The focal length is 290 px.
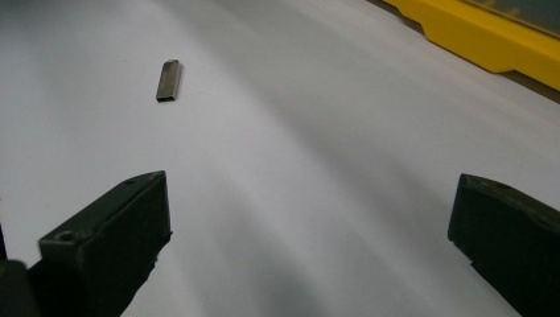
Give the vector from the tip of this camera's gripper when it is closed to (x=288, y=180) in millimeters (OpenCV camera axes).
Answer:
(-4, 5, 40)

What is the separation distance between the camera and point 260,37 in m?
0.221

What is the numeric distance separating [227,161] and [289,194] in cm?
4.1

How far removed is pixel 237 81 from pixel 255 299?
137 mm

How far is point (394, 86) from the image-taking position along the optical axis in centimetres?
18.0

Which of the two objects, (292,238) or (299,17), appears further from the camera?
(299,17)

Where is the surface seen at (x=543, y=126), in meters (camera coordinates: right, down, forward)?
(0.142, -0.017, 0.154)

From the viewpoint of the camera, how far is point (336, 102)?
178 mm

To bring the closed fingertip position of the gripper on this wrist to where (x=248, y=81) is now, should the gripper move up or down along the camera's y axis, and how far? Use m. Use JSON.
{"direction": "up", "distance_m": 0.059}

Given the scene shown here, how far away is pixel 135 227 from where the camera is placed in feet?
0.220

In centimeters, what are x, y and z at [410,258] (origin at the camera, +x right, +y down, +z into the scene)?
(5.7, 4.4, 12.5)

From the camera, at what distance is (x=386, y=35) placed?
207 mm

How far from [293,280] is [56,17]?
1.056 feet

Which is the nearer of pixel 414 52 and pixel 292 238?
pixel 292 238

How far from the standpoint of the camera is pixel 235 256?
0.437 ft

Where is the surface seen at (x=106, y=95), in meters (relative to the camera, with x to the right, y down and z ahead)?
(-0.124, -0.045, 0.204)

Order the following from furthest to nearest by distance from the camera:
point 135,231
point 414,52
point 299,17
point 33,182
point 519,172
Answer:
point 299,17, point 414,52, point 33,182, point 519,172, point 135,231

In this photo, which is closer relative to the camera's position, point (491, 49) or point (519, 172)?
point (519, 172)

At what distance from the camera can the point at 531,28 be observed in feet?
0.524

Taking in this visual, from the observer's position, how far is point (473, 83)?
6.87 inches

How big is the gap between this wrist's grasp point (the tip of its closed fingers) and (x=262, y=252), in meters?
0.046

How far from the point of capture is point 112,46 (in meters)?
0.235

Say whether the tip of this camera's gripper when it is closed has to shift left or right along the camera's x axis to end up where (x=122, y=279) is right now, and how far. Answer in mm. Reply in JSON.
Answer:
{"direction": "left", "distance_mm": 43}

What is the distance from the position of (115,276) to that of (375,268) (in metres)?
0.102

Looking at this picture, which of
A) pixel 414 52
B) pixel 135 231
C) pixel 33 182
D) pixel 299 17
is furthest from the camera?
pixel 299 17

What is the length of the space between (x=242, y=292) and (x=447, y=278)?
8.7cm

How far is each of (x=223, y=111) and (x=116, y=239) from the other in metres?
0.131
